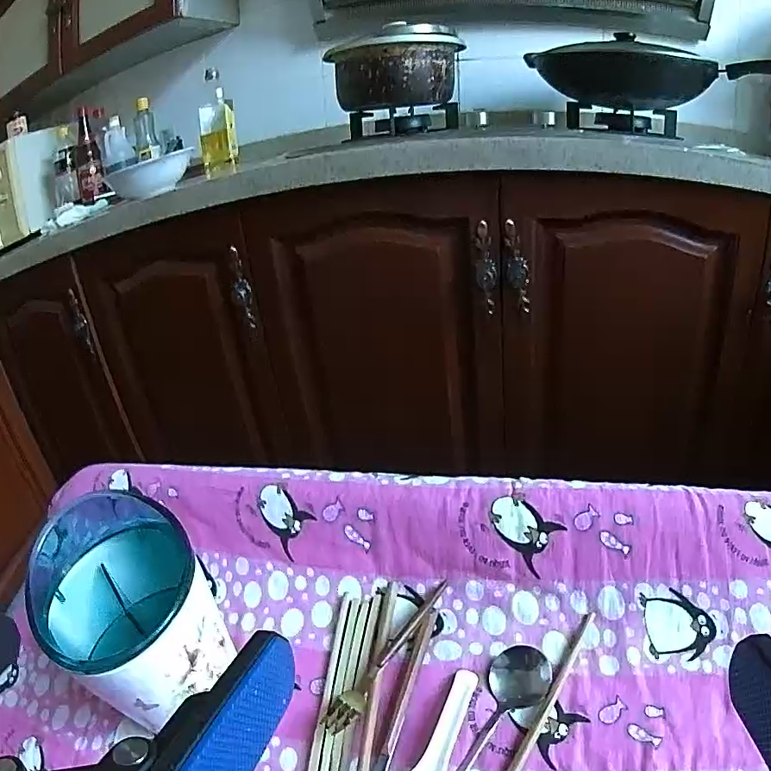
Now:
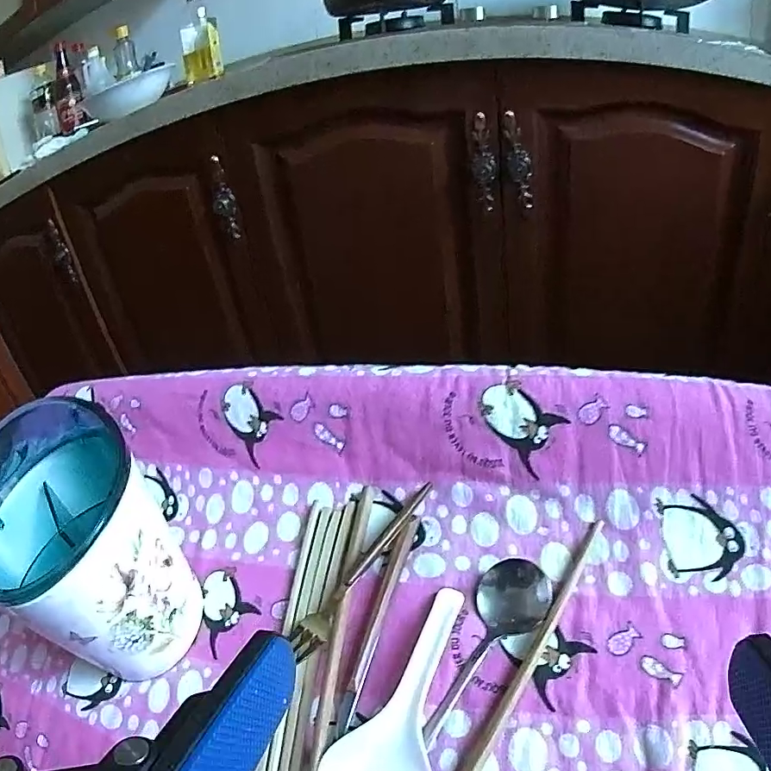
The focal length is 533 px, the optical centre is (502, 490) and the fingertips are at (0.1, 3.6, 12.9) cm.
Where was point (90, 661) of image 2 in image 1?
[141, 723]
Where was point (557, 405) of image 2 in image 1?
[556, 515]
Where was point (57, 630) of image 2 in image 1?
[123, 697]
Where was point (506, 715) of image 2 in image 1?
out of view
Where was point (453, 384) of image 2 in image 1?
[466, 495]
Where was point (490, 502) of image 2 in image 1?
[498, 597]
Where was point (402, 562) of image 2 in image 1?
[424, 647]
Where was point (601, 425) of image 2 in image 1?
[593, 531]
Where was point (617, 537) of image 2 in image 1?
[607, 626]
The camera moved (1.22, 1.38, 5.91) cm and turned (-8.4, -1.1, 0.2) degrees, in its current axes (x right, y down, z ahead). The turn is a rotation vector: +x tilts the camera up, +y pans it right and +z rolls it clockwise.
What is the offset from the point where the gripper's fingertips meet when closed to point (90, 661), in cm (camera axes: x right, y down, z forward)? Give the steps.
In image 1: (141, 723)
Lens distortion: too large to triangulate
Depth ≈ 22.6 cm
Right of the camera ≈ -23.6 cm
Down from the camera ≈ 9.8 cm
Offset = (right, down, depth) - fingertips = (-23.6, 9.8, 22.6) - (0.1, 3.6, 12.9) = (-23.7, 6.2, 9.7) cm
Would the fingertips close on that exact spot? no
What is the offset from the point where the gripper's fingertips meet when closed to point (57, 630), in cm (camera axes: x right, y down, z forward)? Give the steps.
In image 1: (123, 697)
Lens distortion: too large to triangulate
Depth ≈ 18.9 cm
Right of the camera ≈ -22.1 cm
Down from the camera ≈ 7.0 cm
Offset = (right, down, depth) - fingertips = (-22.1, 7.0, 18.9) - (0.1, 3.6, 12.9) = (-22.2, 3.4, 6.0) cm
Would the fingertips close on that exact spot? no
